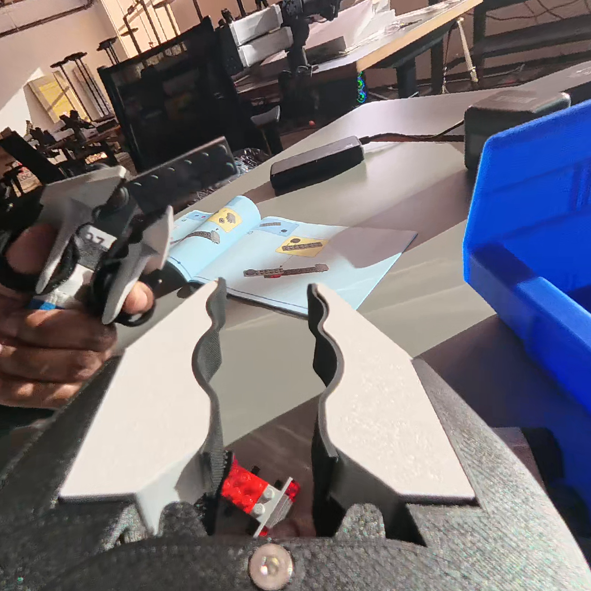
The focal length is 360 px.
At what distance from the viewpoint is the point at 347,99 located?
131.3cm

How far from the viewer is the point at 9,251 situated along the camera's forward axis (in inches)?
6.94

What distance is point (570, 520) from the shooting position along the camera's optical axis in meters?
0.12

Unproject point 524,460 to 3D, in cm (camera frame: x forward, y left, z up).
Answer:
(14.1, -8.7, -6.4)

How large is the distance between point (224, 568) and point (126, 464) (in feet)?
0.09

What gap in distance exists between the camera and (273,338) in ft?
0.90

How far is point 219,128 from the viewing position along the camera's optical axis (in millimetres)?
1343

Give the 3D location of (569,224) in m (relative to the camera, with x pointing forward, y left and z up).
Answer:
(0.207, -0.145, 0.037)

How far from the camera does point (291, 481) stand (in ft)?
0.56

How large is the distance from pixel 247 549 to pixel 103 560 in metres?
0.02

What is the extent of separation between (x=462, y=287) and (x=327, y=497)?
16.8 centimetres

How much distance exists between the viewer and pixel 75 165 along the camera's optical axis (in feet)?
11.36

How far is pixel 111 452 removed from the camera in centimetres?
6.5

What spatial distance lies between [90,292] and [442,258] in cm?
25.3

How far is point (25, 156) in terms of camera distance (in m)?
2.80

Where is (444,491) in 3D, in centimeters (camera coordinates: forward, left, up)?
(6.5, -2.6, -3.5)
